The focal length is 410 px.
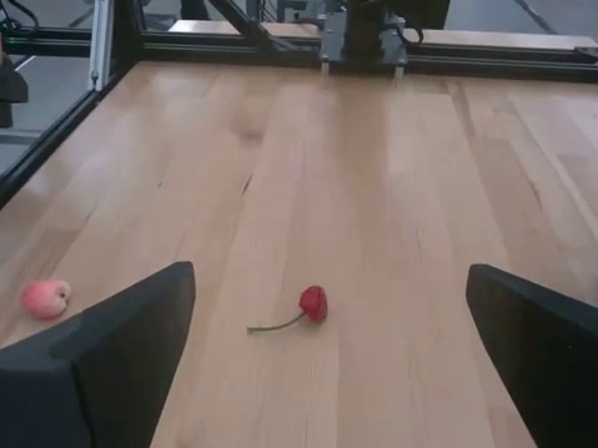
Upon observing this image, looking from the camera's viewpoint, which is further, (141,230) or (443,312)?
(141,230)

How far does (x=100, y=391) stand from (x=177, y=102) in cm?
51.8

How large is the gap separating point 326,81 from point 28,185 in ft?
1.319

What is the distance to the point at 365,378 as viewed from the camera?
0.269 meters

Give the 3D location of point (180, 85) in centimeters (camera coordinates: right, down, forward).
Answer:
(-17.1, -20.0, 57.2)

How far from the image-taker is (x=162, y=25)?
0.676 meters

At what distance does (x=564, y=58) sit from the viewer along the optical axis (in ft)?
2.015

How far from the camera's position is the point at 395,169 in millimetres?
434

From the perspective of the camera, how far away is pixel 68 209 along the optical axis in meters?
0.381

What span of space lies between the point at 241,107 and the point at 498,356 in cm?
48.4

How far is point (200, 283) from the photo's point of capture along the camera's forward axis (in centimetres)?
32.1

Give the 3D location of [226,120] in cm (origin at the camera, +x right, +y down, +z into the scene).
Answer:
(-9.1, -13.0, 50.2)

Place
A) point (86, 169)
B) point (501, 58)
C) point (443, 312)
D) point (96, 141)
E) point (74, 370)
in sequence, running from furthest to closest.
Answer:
point (501, 58) > point (96, 141) > point (86, 169) > point (443, 312) > point (74, 370)

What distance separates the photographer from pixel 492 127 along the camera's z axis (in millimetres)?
498

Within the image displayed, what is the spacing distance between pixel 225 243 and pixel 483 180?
0.274 m

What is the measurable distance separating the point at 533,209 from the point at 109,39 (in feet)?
1.932

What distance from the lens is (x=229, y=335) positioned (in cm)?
28.9

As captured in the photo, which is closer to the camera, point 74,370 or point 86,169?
point 74,370

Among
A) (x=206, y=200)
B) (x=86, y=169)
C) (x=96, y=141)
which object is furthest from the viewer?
(x=96, y=141)

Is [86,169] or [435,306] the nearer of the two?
[435,306]

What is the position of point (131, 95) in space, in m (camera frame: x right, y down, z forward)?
(-0.233, -0.179, 0.549)

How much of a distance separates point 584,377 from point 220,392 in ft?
0.752

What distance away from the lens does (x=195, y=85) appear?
0.569 m
